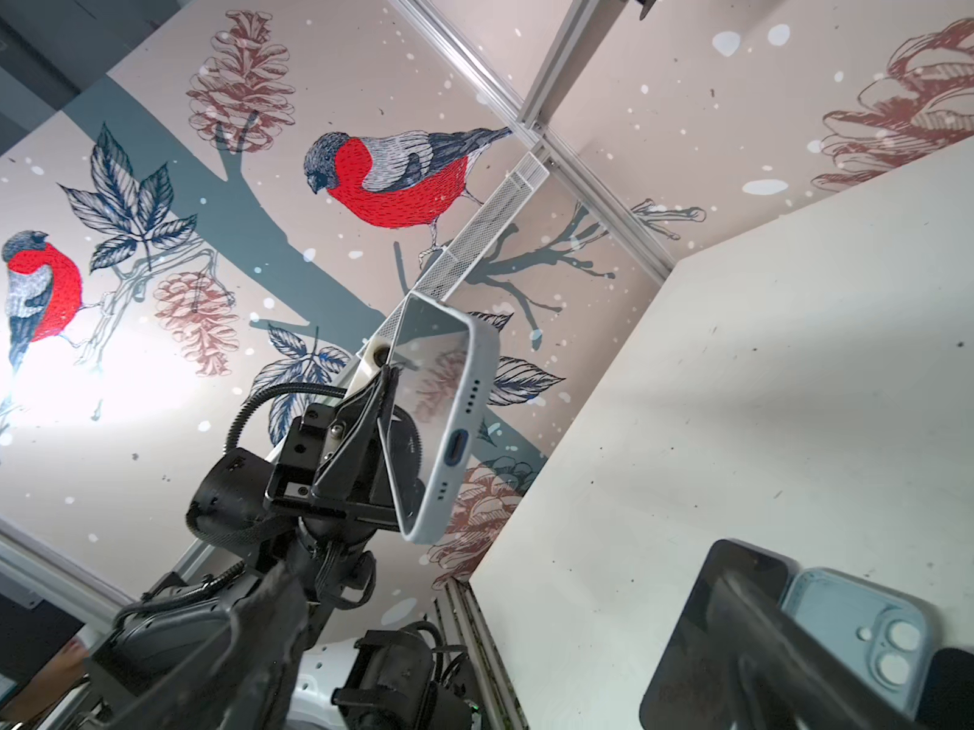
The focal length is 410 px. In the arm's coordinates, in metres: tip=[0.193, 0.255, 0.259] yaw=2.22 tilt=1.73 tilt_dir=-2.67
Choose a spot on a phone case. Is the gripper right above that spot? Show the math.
Phone case: at (867, 625)
Going straight down, the gripper lands: below the image
Error right in the image ≈ 0.054 m
Error up in the image ≈ 0.118 m
Image right, in the arm's axes = (cos(yaw), sin(yaw)) = (cos(2.22), sin(2.22)) = (-0.605, 0.797)
Image up, in the arm's axes = (-sin(yaw), cos(yaw)) = (-0.797, -0.605)
Move = error right × image right + error up × image up = 0.054 × (-0.605, 0.797) + 0.118 × (-0.797, -0.605) = (-0.127, -0.028) m
Goal = tip + move = (0.193, 0.255) + (-0.127, -0.028) = (0.066, 0.227) m
Distance to move = √((-0.127)² + (-0.028)²) = 0.130 m
Lined up (within 0.02 m)? 0.130 ≥ 0.02, so no
